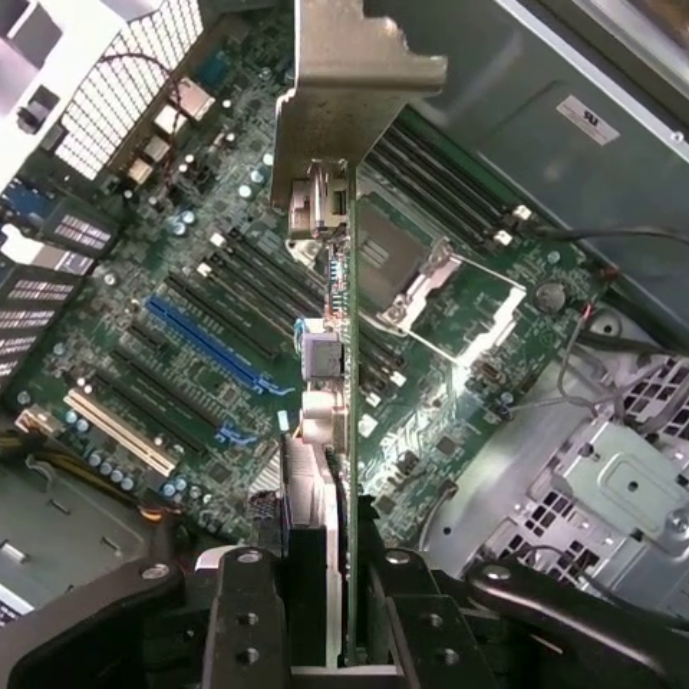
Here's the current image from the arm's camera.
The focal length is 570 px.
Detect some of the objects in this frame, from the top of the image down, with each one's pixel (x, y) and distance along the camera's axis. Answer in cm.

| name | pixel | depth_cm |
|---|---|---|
| black cable | [172, 82] | 33.9 |
| black RAM slot | [475, 193] | 37.9 |
| black RAM slot | [244, 280] | 37.6 |
| black RAM slot | [177, 283] | 37.0 |
| black RAM slot | [151, 339] | 37.7 |
| blue PCIe slot | [208, 346] | 37.4 |
| black RAM slot | [178, 398] | 37.9 |
| beige PCI slot | [98, 415] | 37.4 |
| black RAM slot | [167, 416] | 38.4 |

